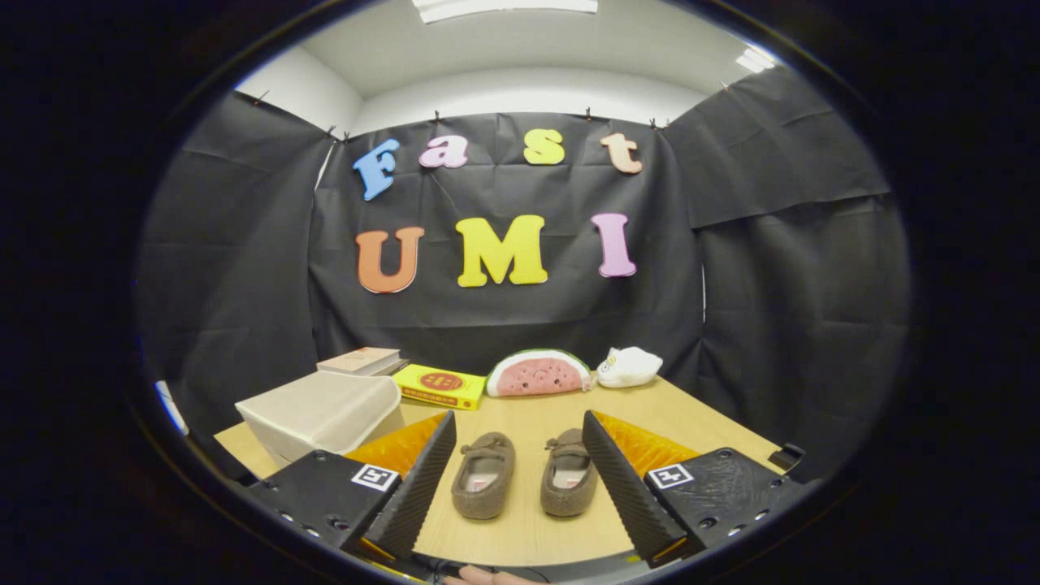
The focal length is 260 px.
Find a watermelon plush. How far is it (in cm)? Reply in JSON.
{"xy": [532, 372], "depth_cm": 69.7}
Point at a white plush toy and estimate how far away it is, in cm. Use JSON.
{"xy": [630, 366], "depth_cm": 68.5}
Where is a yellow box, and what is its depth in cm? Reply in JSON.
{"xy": [439, 387], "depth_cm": 65.2}
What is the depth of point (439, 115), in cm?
109.4
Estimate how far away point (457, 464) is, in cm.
35.9
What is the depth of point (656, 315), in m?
1.053
